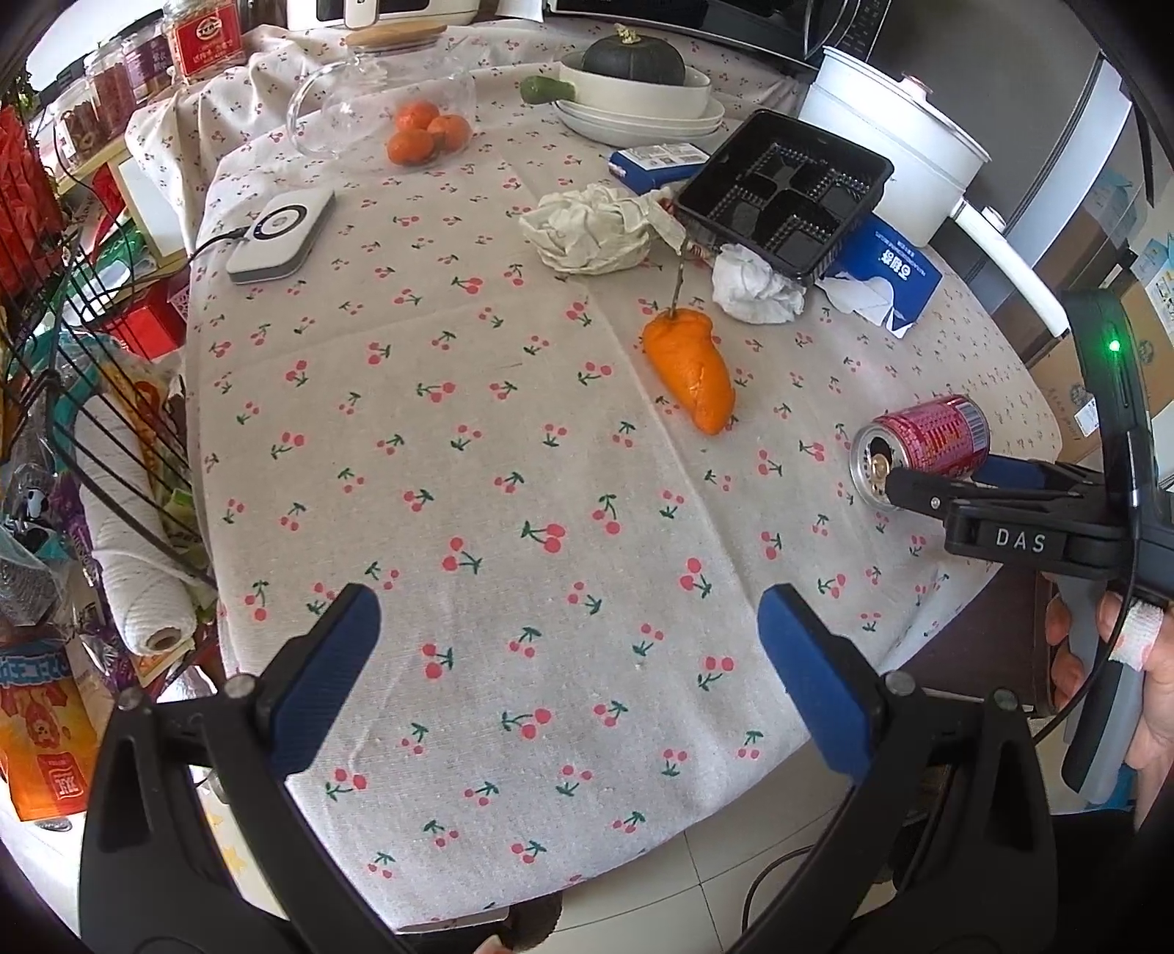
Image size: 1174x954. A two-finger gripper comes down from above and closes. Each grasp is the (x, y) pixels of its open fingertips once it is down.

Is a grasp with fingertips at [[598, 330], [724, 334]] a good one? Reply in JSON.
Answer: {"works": true}

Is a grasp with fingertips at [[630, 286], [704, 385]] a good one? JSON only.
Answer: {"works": false, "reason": "finger_hits_object"}

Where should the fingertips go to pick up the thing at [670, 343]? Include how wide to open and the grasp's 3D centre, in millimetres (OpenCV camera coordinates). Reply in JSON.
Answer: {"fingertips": [[652, 407], [739, 393]], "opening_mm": 52, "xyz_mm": [64, -31, 215]}

